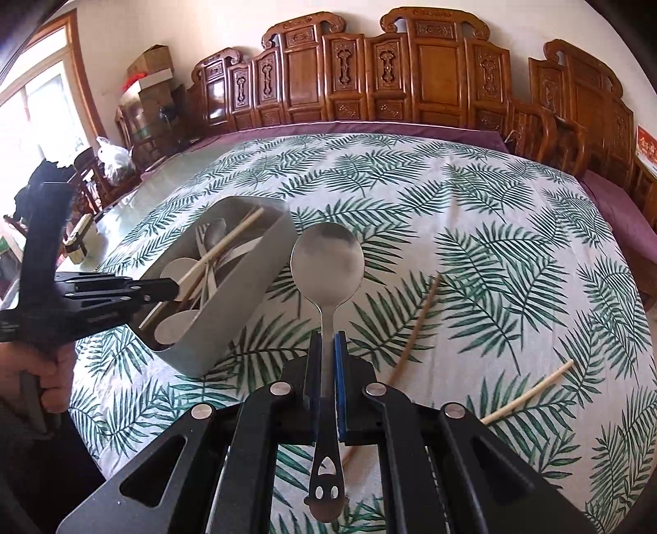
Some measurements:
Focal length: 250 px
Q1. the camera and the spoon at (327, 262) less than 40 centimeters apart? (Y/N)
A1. Y

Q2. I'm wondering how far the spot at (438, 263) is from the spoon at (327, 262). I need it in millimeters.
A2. 157 millimeters

